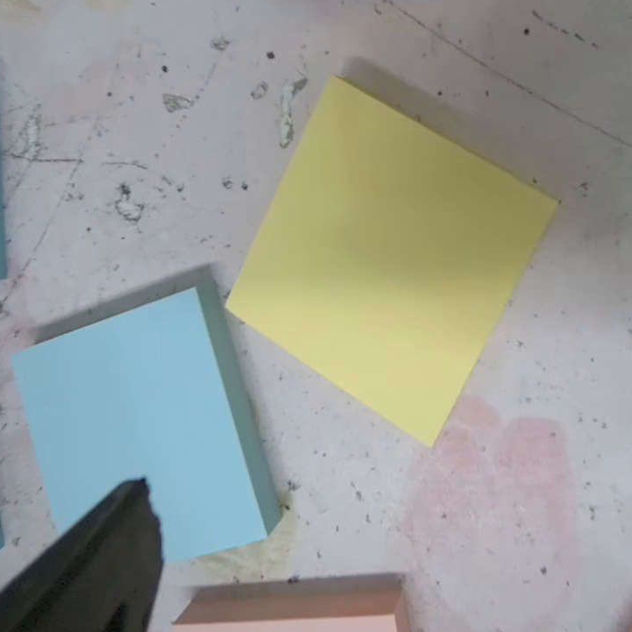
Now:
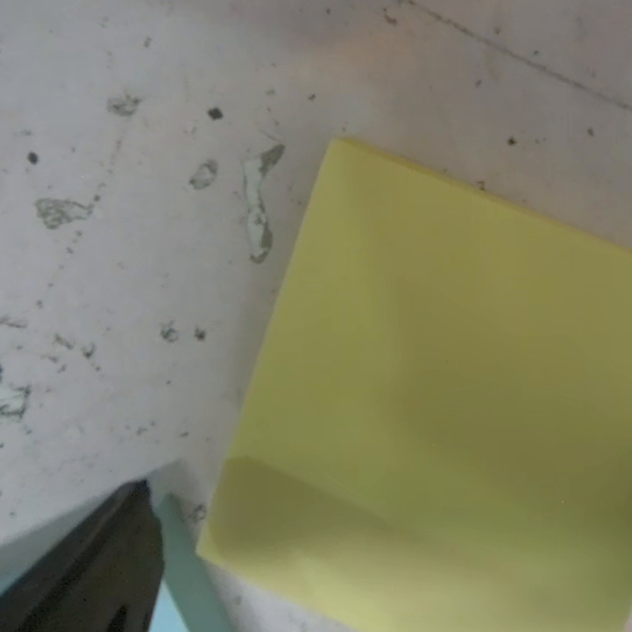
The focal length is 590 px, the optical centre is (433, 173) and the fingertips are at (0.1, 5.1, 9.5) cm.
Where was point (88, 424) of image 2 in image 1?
[174, 232]
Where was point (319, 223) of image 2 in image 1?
[317, 126]
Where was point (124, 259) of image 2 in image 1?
[207, 135]
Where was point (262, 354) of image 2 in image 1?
[276, 196]
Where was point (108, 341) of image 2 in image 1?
[191, 183]
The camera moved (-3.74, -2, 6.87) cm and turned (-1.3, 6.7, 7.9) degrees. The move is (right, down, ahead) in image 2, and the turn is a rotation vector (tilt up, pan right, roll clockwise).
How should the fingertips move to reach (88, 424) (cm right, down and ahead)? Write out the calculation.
In image 1: (174, 232)
Lens distortion: small
Without the rotation = (174, 232) rotated by (1.3, -6.7, -7.9) degrees = (99, 264)
Disparity in y = 264 − 424 = -160 px
Pixels from centre = 264 − 173 = 91 px
Depth = (focal length × move down − pixels from centre × move ahead) / disparity = (590 × (-2) − 91 × 6.87) / (-160) = (-1180 − 625.17) / (-160) = -1805.17 / (-160) = 11.3 cm
Right of the camera ≈ -6.6 cm
Down from the camera ≈ 4.5 cm
Offset = (right, down, depth) − fingertips = (-6.6, 4.5, 11.3) − (0.1, 5.1, 9.5) = (-6.7, -0.6, 1.8) cm
Would closing now pinch that exact spot? no
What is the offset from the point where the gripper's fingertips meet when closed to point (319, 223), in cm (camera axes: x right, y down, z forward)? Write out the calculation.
In image 1: (317, 126)
Lens distortion: small, but non-square pixels can throw off triangulation
Depth ≈ 10.4 cm
Right of the camera = (x − centre x) × depth / focal length = (319 − 433) × 10.4 / 590 = -2.0 cm
Down from the camera = (y − centre y) × depth / focal length = (223 − 173) × 10.4 / 590 = 0.9 cm
Offset = (right, down, depth) − fingertips = (-2.0, 0.9, 10.4) − (0.1, 5.1, 9.5) = (-2.1, -4.2, 0.9) cm
Would closing now pinch that exact spot? no
